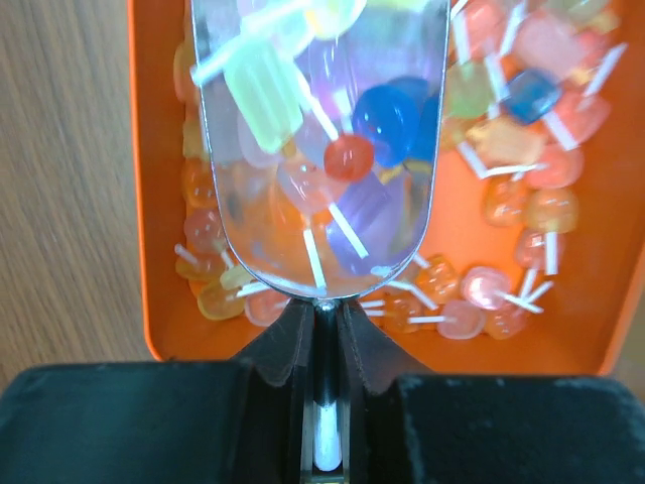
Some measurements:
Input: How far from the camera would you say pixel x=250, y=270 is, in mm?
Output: 115 mm
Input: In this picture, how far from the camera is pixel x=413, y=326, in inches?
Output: 8.0 in
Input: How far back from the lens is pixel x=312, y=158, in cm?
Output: 10.6 cm
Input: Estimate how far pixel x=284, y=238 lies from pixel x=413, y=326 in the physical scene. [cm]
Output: 11.4 cm
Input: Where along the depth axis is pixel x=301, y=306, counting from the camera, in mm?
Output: 119 mm
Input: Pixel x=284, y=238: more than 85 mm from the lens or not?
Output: yes
